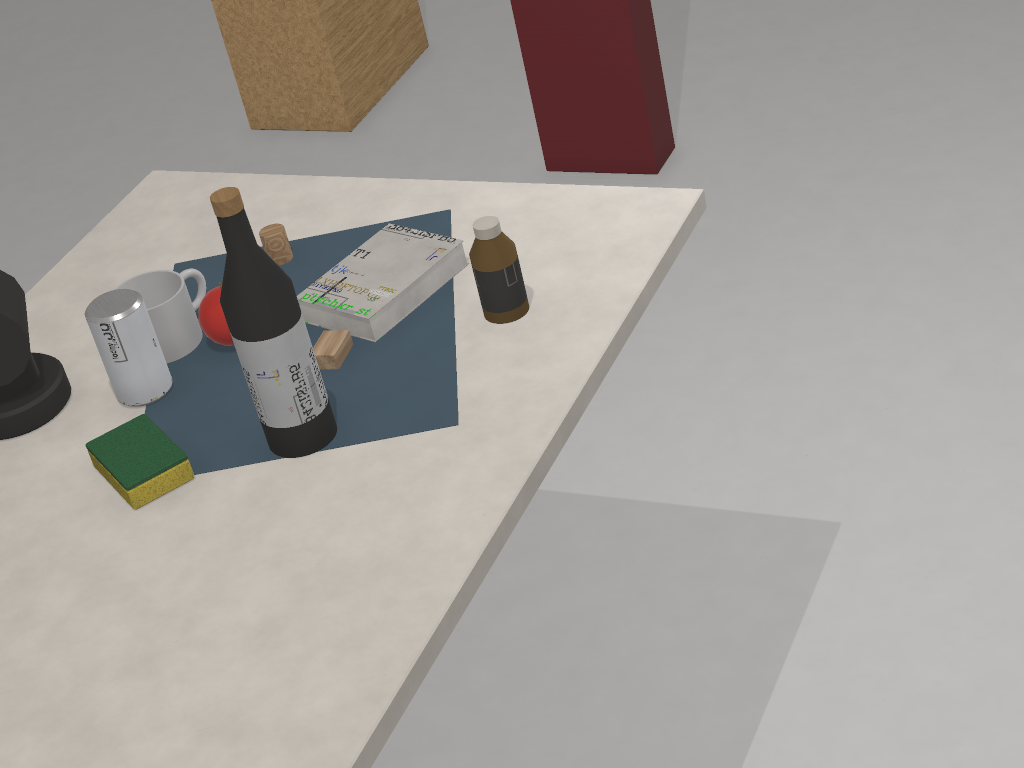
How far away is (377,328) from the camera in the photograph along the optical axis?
216.4cm

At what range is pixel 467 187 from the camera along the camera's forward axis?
2.425 meters

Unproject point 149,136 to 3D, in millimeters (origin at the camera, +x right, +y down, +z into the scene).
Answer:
(-917, -626, 4803)

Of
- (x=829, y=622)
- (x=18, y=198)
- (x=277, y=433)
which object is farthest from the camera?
(x=18, y=198)

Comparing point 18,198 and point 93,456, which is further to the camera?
point 18,198

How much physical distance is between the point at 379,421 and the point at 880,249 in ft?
6.252

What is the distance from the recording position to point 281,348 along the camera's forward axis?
1.934m

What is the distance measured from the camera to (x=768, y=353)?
11.465ft

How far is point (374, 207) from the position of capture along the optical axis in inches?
95.70

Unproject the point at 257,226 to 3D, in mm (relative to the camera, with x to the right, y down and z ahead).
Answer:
(-329, -203, 2451)

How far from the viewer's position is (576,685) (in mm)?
2883

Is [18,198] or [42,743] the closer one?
[42,743]

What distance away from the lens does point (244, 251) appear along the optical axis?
1.892m

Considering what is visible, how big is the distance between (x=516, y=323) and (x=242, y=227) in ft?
1.265

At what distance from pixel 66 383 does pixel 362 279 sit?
0.361 meters

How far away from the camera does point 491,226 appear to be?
2.091 meters

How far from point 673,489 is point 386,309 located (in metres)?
1.165
